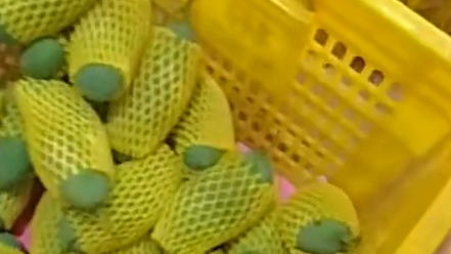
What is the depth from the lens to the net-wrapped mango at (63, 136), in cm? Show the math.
Edge pixels: (50, 80), (86, 211)
Real size across the line of sight ≈ 12.1 cm
Size in the image = sqrt((86 - 50)^2 + (211 - 80)^2) = 136 px
Focal length ≈ 610 px
Depth = focal length * real size / size in the image = 610 * 12.1 / 136 = 54.3 cm
